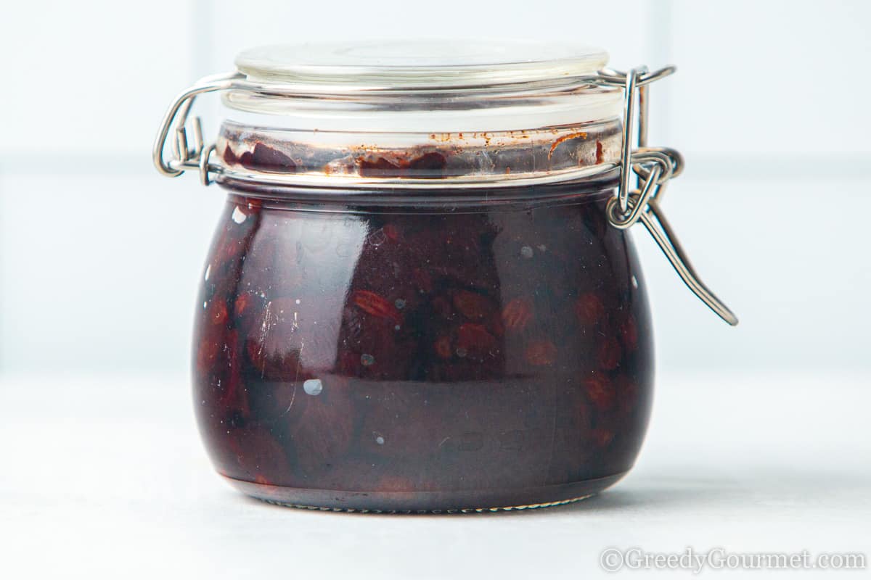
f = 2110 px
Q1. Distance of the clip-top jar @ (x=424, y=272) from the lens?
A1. 46.1 centimetres

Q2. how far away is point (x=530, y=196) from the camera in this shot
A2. 47.0 centimetres

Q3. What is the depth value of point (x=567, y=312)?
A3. 47.1 centimetres

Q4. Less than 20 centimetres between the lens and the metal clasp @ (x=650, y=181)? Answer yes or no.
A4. no

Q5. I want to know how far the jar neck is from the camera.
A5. 46.5 centimetres

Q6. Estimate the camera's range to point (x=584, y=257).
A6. 47.7 centimetres

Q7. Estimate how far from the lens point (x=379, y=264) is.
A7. 46.3 centimetres

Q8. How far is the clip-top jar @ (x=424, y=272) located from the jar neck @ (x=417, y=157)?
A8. 2.6 centimetres

